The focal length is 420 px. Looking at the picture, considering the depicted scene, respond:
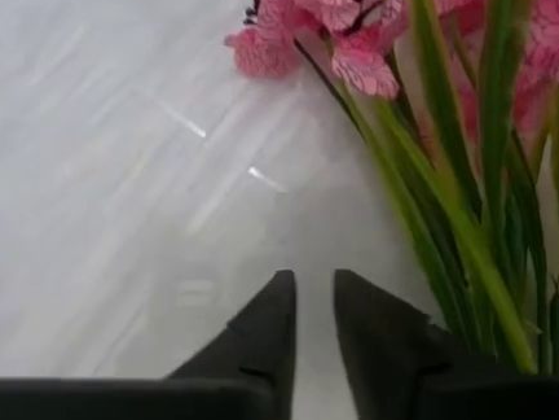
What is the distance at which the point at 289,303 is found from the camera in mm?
82

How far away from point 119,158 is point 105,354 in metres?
0.062

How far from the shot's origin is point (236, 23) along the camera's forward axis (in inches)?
5.09

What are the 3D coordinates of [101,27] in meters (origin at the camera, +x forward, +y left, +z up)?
(0.133, 0.057, 0.058)

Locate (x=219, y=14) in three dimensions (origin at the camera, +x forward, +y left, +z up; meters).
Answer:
(0.130, 0.019, 0.060)

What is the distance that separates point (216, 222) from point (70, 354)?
0.209 ft

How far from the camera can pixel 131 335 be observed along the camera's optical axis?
0.130 metres

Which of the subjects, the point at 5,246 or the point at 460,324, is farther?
the point at 5,246

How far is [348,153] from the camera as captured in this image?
0.408ft

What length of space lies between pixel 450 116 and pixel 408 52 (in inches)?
0.81

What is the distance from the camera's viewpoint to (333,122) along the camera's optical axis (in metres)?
0.125

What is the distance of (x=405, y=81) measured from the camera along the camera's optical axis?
0.115 m

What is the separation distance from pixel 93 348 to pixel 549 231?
13.8 centimetres

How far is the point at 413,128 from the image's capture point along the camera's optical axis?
0.116m

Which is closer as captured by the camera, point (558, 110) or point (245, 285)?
point (558, 110)

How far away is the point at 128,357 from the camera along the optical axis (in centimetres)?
12.9

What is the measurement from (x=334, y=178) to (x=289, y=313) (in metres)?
0.057

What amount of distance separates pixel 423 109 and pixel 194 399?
0.101m

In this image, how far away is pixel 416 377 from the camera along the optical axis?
0.057 m

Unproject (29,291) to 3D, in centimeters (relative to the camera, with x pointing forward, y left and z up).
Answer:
(13.2, 8.1, -2.6)

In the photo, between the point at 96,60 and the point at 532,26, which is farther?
the point at 96,60
